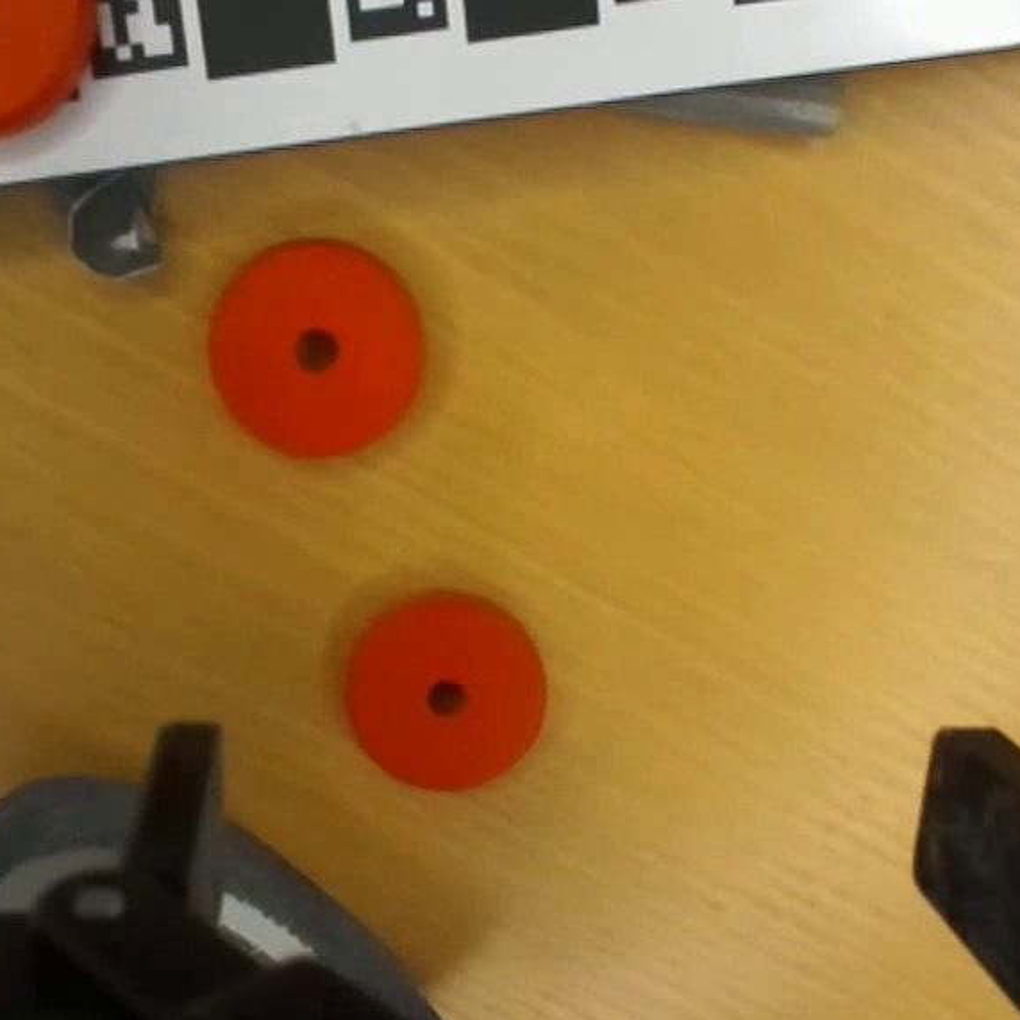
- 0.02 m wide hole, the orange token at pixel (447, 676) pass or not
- No
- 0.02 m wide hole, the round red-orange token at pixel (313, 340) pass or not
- No
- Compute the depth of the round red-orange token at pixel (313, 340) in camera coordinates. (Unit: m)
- ~0.224 m
